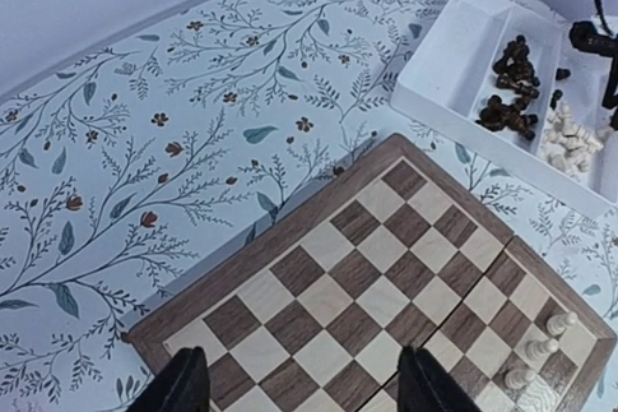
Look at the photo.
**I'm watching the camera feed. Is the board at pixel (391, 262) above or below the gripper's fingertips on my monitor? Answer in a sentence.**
In the camera image, the board at pixel (391, 262) is above the gripper's fingertips.

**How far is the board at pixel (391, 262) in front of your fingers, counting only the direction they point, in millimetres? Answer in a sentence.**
In the gripper's forward direction, the gap from the tips to the board at pixel (391, 262) measures 189 mm.

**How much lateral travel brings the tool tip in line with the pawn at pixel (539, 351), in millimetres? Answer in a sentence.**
To line the gripper up with the pawn at pixel (539, 351), it needs to move 178 mm to the right.

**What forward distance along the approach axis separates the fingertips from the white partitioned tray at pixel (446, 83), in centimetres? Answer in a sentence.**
The approach-axis offset between the TCP and the white partitioned tray at pixel (446, 83) is 39.5 cm.

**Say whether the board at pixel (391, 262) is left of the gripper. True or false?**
false

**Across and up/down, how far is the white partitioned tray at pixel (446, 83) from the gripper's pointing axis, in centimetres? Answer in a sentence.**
In the gripper's frame, pointing the fingers straight at the white partitioned tray at pixel (446, 83) calls for a shift of 16.2 cm to the right and 4.9 cm down.

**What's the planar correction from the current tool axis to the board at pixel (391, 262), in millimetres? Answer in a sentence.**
The alignment correction needed for the board at pixel (391, 262) in the end effector's frame is 67 mm to the right and 129 mm down.

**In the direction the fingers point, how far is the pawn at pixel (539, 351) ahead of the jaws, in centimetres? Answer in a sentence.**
The gripper's remaining advance to be level with the pawn at pixel (539, 351) is 11.6 cm.

